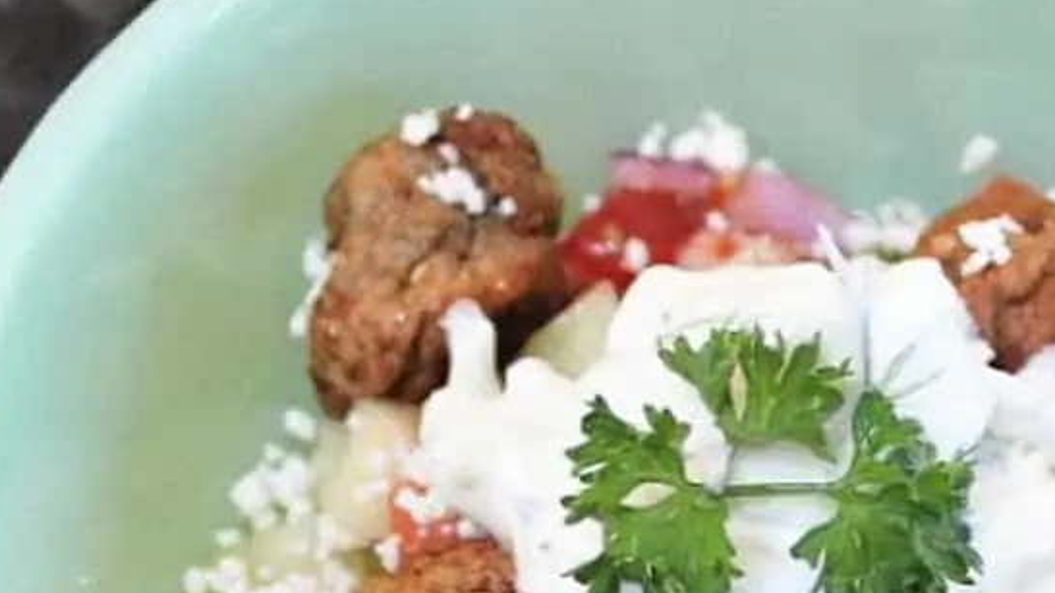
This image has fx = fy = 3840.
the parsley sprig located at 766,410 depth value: 14.6in.
